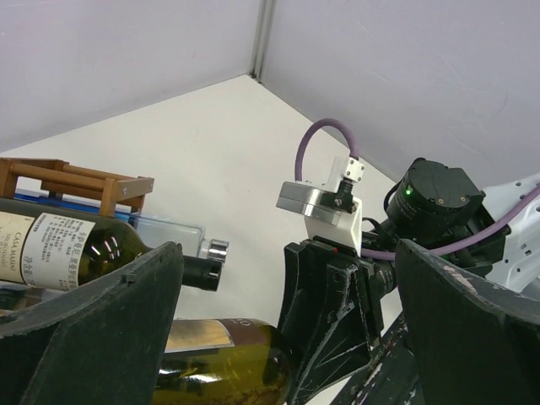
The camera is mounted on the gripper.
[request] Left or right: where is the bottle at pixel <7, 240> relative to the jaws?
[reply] left
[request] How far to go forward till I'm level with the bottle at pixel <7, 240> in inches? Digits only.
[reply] 3
